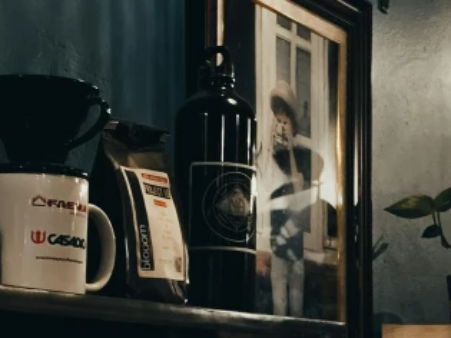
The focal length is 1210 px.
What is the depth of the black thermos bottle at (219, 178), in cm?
169.8
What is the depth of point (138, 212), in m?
1.529
